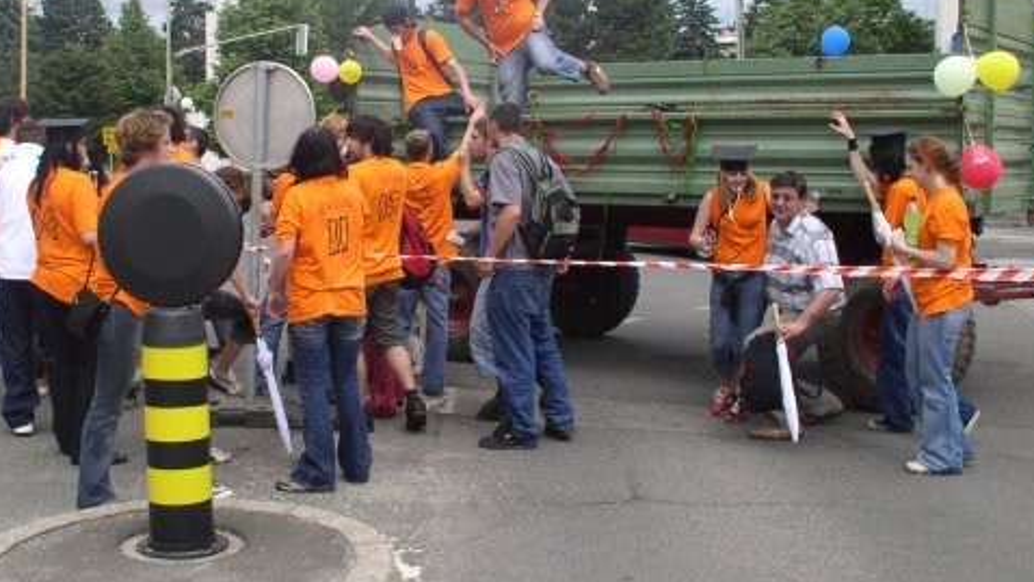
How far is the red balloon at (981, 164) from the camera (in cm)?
772.3
